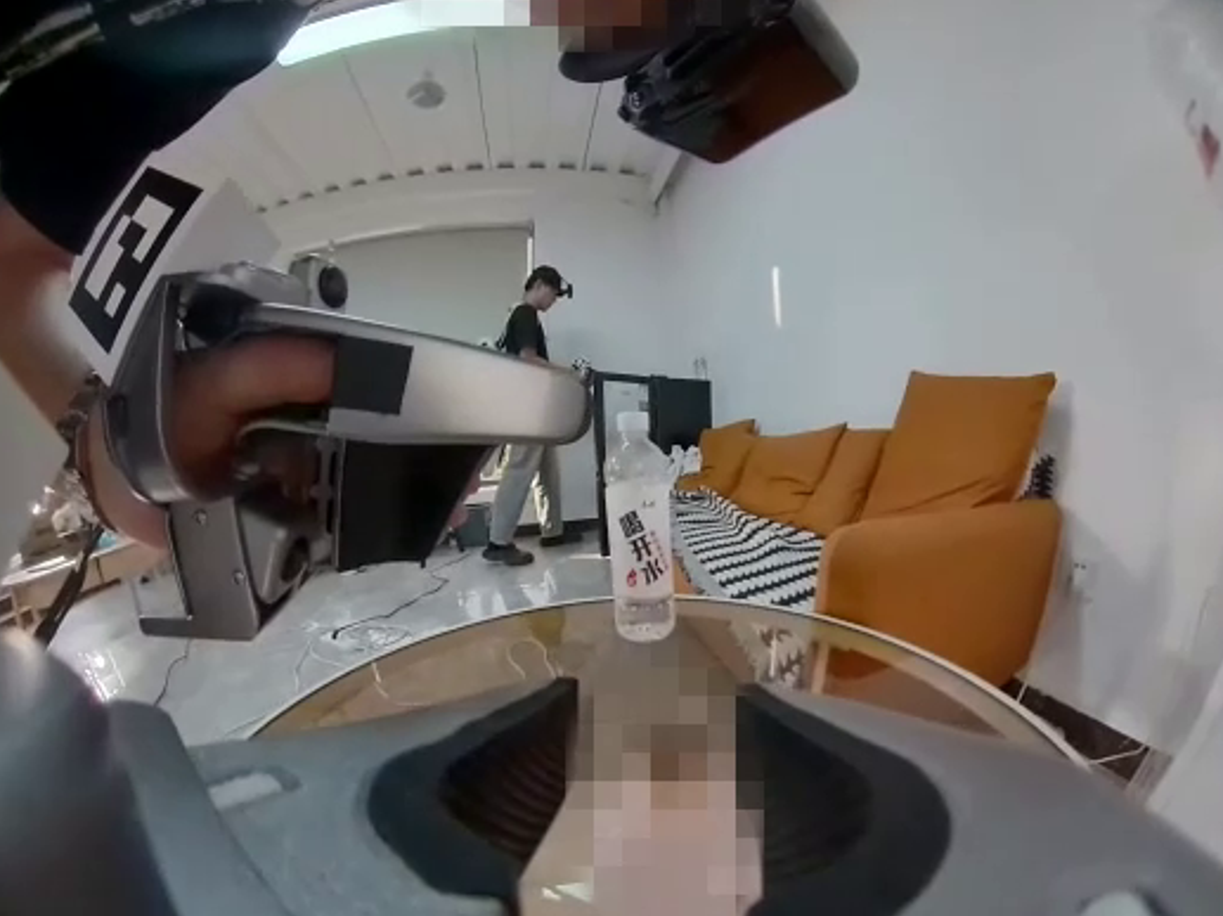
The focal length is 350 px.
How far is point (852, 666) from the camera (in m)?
0.30
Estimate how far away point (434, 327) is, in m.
2.52
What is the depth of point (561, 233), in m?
2.50
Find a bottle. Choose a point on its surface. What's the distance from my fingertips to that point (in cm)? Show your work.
Where the fingertips would meet: at (624, 676), depth ≈ 10.7 cm
Bottle: at (637, 481), depth ≈ 34.3 cm
Ahead = object depth − fingertip depth = 34.3 − 10.7 = 23.6 cm
Right of the fingertips ≈ -0.2 cm
Down from the fingertips ≈ -8.0 cm
Distance = √(ahead² + right² + down²) = √(23.6² + (-0.2)² + (-8.0)²) = 24.9 cm
